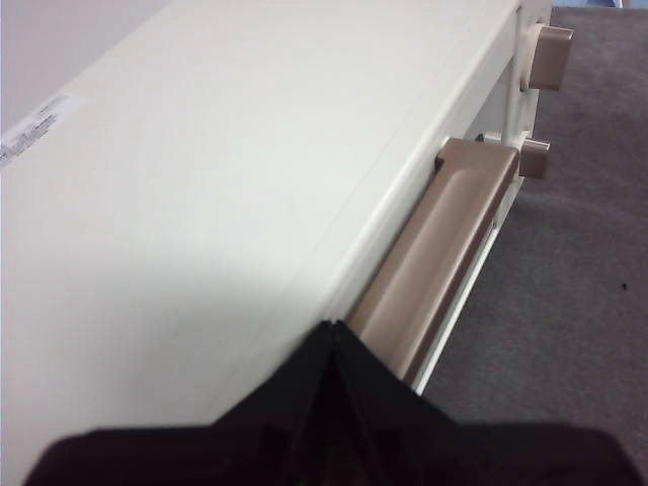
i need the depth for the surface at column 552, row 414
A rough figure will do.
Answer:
288 mm
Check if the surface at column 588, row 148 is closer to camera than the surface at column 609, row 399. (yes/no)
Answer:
No
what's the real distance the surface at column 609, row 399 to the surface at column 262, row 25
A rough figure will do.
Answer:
293 mm
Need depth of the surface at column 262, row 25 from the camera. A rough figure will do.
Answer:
219 mm
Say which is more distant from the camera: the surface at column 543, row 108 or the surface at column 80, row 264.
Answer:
The surface at column 543, row 108
